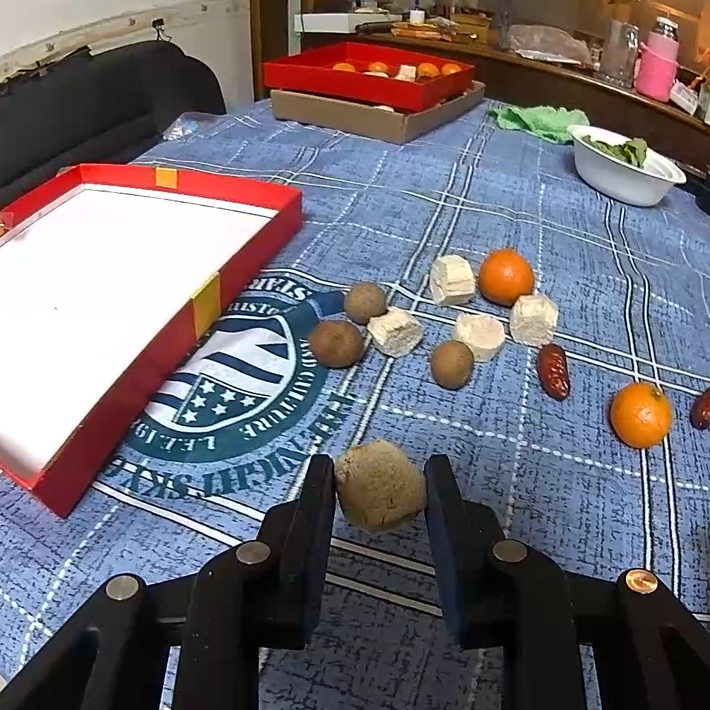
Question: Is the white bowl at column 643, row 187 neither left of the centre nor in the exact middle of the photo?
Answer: yes

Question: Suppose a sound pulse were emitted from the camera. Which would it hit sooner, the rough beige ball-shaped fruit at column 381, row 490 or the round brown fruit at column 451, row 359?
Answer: the rough beige ball-shaped fruit

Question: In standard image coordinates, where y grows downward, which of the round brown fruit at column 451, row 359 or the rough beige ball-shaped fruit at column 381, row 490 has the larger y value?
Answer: the rough beige ball-shaped fruit

